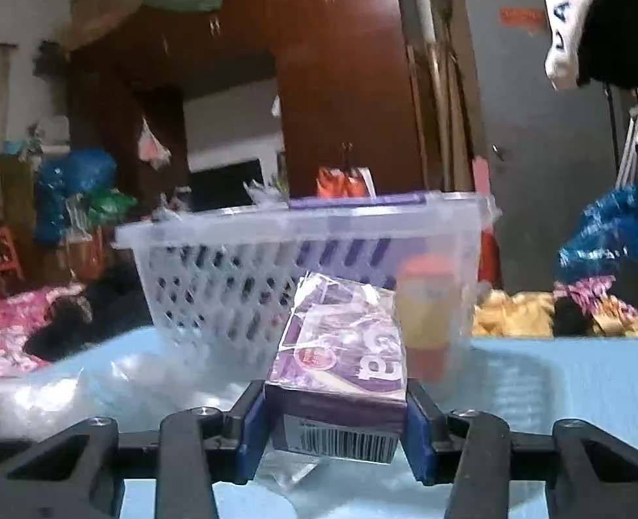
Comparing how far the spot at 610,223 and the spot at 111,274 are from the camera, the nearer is the spot at 610,223.
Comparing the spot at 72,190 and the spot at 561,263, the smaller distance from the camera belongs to the spot at 561,263.
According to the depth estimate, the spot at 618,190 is 5.1 ft from the camera.
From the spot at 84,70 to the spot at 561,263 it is 11.5 ft.
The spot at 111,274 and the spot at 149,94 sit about 6.5 ft from each other.
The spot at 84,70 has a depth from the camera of 10.7 ft.
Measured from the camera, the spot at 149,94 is 10.3 ft away.
